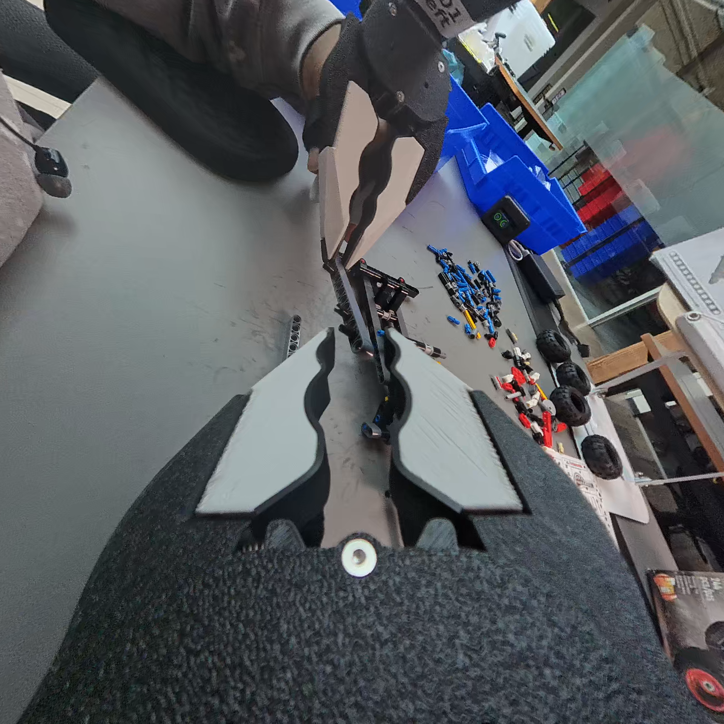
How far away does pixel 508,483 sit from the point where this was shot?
68 millimeters
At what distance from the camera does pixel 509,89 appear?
2746 millimeters
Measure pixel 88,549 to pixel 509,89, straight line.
3924 millimeters
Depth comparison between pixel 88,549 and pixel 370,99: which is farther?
Pixel 370,99
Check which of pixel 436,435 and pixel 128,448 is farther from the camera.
Pixel 128,448
